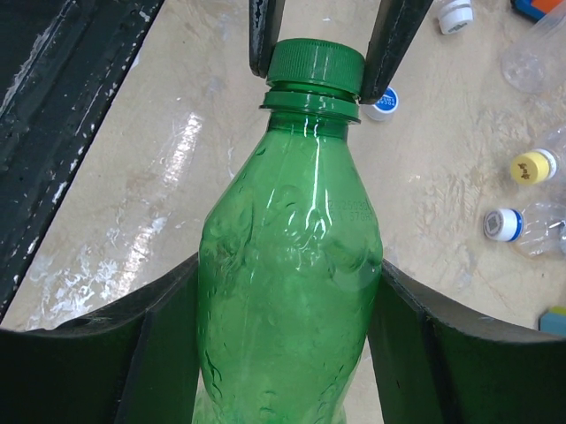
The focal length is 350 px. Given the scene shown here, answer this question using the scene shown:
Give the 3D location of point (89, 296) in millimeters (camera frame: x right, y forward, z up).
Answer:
(-149, 256, -59)

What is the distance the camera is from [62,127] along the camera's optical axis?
0.883 ft

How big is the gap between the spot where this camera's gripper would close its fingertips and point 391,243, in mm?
187

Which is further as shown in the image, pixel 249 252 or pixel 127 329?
pixel 249 252

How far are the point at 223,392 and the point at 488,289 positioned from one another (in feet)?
0.990

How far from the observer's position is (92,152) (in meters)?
0.274

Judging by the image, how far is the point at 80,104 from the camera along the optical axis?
0.275m

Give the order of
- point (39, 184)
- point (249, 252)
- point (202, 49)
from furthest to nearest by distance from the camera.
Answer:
point (202, 49), point (39, 184), point (249, 252)

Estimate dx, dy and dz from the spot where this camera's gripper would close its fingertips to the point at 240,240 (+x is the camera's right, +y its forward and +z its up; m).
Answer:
(-0.013, -0.051, 0.011)

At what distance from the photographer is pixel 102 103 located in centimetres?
28.0

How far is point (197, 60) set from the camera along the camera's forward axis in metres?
0.305

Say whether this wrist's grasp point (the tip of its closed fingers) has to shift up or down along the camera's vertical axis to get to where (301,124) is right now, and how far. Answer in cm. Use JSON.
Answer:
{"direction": "up", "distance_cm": 4.5}

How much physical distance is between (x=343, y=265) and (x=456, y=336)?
3.9 cm

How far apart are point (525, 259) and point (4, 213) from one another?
0.450 metres

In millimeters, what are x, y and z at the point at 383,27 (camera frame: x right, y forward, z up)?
(25, 92, 50)

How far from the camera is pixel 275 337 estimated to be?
96mm

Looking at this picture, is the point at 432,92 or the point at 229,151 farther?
the point at 432,92

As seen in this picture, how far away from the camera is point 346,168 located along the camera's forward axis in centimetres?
10.4

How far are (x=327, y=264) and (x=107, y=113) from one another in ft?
0.864

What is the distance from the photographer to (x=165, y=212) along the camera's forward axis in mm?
277

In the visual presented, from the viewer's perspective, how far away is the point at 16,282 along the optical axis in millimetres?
246

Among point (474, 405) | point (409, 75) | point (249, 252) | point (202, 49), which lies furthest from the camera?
point (409, 75)

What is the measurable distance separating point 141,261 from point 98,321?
20.5 centimetres

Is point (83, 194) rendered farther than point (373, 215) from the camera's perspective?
Yes

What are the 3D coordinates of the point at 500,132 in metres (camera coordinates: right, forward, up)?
(0.220, 0.359, 0.089)

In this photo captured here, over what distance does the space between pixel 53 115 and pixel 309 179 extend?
0.266 m

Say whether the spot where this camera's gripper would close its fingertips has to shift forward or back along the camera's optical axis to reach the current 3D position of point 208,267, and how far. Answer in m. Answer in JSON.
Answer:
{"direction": "back", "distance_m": 0.043}
